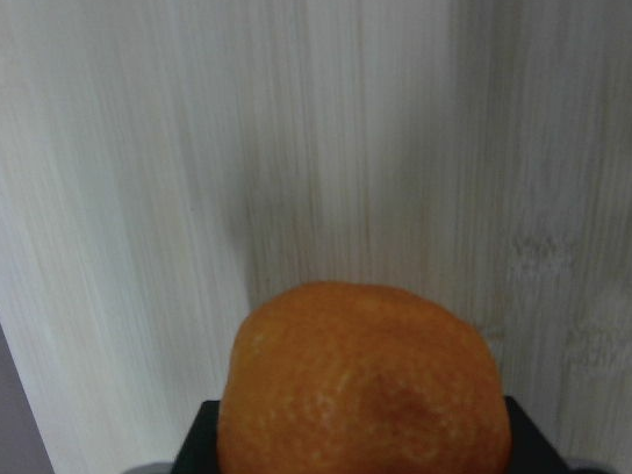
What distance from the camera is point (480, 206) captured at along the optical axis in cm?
14.8

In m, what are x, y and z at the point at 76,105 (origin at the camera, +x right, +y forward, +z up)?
(-0.066, 0.147, 0.036)

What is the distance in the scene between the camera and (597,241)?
0.15 m

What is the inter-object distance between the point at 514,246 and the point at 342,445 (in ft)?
0.25

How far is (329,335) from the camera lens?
0.396 feet

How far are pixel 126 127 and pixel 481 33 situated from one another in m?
0.10

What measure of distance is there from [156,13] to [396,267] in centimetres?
9.5

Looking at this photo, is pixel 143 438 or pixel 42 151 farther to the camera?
pixel 143 438

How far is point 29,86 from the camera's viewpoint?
14.6cm

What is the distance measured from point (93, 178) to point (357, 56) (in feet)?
0.27

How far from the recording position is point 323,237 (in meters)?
0.16

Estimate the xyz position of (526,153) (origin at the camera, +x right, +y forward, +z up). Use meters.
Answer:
(0.055, 0.141, 0.022)

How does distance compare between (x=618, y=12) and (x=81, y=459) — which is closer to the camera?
(x=618, y=12)

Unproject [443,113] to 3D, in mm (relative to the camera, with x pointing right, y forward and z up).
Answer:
(33, 138, 32)

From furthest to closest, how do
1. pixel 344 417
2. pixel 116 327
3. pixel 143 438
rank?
pixel 143 438, pixel 116 327, pixel 344 417

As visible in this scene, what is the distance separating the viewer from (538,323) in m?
0.16

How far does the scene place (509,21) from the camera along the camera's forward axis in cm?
12.8

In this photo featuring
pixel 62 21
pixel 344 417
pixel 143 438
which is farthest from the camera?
pixel 143 438

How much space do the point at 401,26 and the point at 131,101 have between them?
0.241 feet

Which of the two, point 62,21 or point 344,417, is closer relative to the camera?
point 344,417

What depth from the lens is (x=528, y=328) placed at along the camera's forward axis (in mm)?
164

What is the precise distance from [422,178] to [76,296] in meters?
0.12

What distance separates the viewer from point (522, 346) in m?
0.17
